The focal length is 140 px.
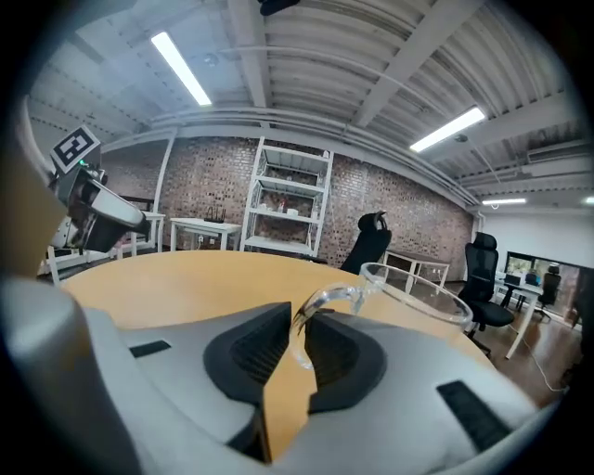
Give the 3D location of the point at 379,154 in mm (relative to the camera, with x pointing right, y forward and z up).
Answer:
(1641, 2377, 1610)

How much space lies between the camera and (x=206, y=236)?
7.365 feet

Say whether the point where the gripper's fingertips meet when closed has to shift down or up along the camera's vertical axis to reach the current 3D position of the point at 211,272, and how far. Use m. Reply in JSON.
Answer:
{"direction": "down", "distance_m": 0.064}

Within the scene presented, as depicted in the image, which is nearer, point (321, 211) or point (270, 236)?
point (321, 211)

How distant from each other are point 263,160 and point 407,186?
3.024 m

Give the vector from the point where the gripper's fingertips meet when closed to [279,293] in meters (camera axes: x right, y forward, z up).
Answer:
(-0.039, 0.239, -0.100)

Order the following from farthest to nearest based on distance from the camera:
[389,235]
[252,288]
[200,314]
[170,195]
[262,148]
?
[170,195] → [262,148] → [389,235] → [252,288] → [200,314]

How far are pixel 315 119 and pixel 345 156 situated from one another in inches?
36.39

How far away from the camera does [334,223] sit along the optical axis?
2.420m

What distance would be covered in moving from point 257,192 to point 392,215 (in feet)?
8.556

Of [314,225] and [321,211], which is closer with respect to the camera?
[321,211]

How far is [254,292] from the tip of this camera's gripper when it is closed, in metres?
0.260

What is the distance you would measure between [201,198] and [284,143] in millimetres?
1801

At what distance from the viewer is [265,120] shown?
1.933 m

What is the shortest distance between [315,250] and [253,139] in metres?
2.233

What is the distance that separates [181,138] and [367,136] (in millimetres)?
3603

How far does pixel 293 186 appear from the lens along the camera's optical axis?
177.9cm

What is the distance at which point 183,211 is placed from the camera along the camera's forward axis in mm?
2210

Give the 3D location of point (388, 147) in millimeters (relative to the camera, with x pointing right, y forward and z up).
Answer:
(1613, 2012, 1536)

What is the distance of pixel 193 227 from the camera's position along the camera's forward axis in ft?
4.744

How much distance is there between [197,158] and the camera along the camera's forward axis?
216.0 cm

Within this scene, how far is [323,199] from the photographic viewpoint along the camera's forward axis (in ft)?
5.772

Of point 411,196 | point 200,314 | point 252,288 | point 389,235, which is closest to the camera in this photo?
point 200,314

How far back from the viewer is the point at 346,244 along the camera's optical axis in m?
2.471

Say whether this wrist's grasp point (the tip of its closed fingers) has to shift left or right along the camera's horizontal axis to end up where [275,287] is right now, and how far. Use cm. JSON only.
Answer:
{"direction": "left", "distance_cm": 5.5}

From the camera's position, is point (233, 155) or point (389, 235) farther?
point (233, 155)

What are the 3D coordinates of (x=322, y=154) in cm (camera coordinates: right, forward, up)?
(45.8, 235.7, 146.6)
